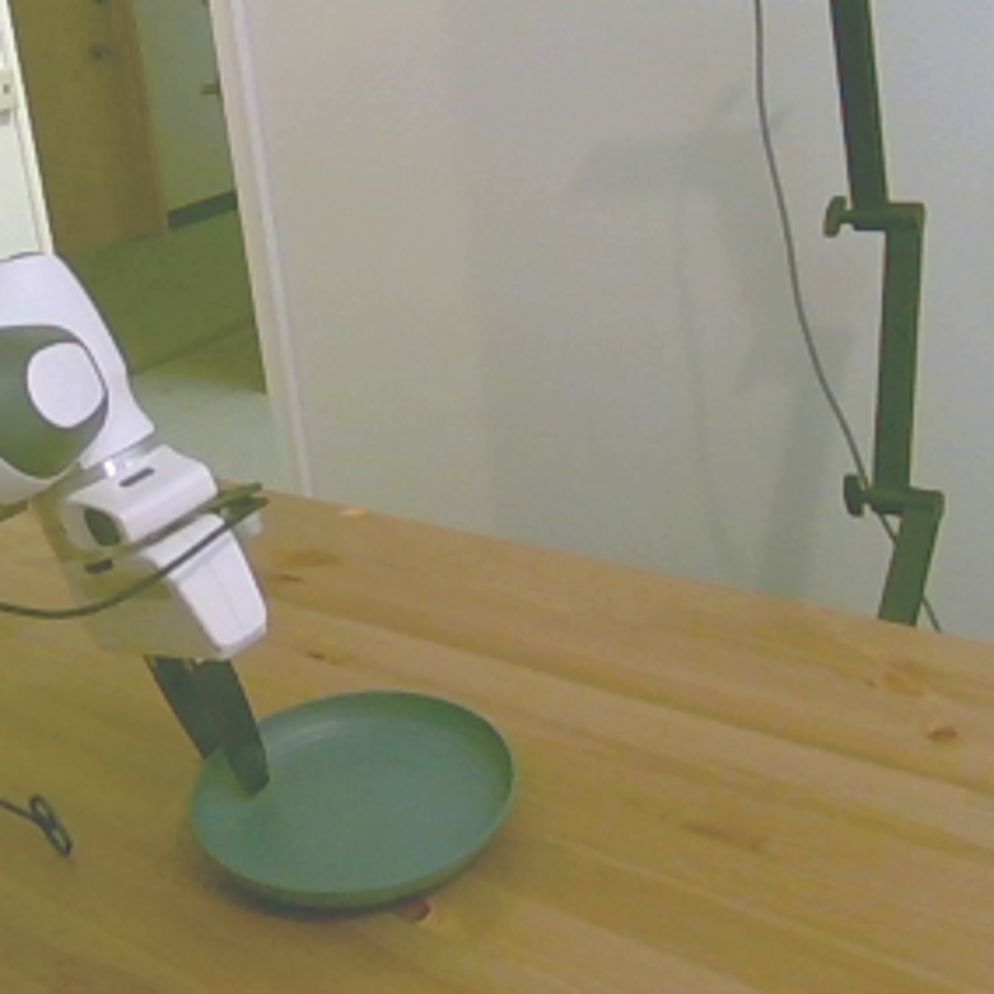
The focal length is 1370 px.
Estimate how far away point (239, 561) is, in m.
0.769
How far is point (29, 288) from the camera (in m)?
0.790
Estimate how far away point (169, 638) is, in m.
0.805
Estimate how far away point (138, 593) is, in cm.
82.3
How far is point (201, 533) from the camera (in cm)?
76.8
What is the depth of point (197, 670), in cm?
81.0
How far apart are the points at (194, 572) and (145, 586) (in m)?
0.068
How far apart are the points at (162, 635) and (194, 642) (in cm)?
4.2
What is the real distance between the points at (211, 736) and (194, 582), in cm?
16.3
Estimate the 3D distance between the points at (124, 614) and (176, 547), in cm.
11.6
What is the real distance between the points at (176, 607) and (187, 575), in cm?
3.3
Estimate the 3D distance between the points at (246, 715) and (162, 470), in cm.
15.9
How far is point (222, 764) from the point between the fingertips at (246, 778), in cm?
2.2
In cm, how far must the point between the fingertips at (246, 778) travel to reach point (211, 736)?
3.4
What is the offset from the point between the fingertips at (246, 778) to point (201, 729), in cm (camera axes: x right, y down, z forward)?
-2.9, -2.7, 1.1
